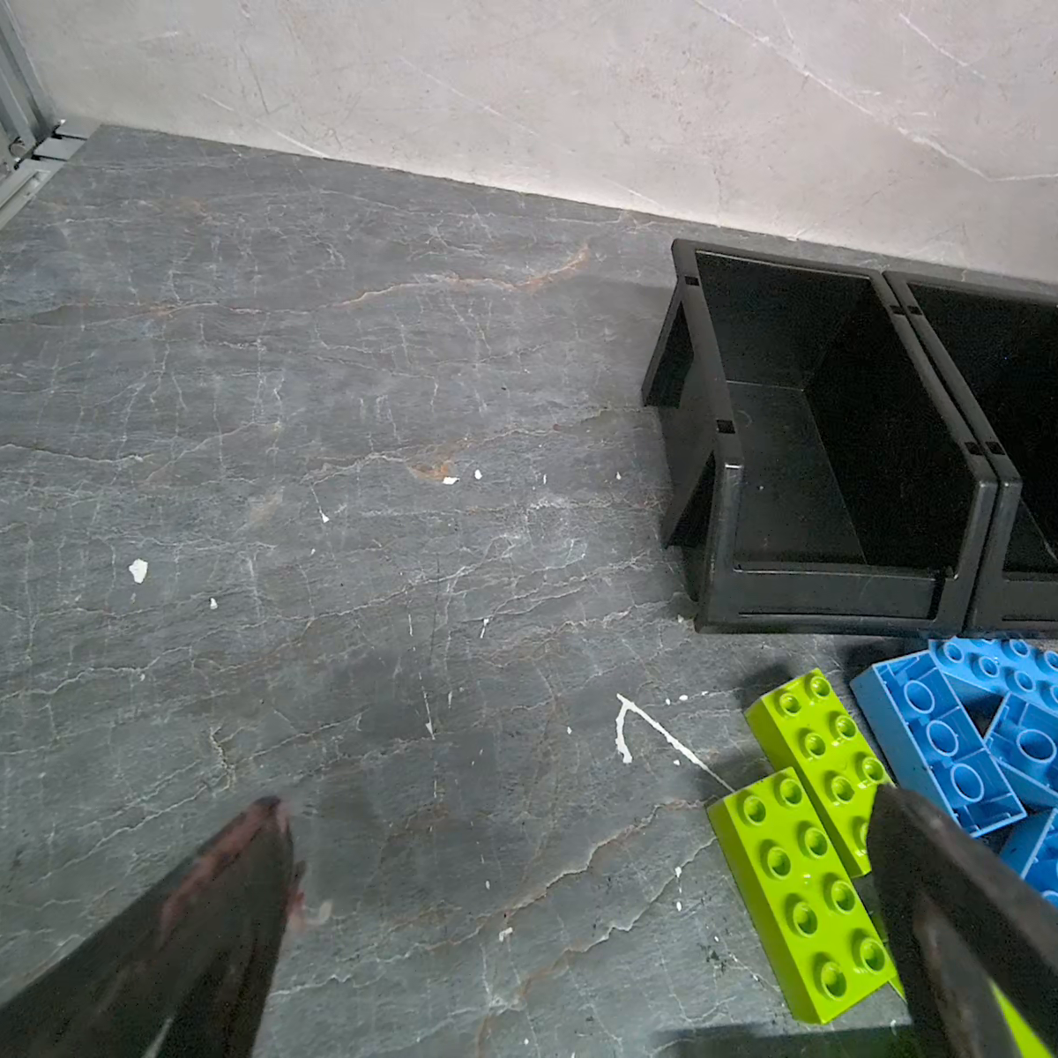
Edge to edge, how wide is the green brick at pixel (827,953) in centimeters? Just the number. 3.6
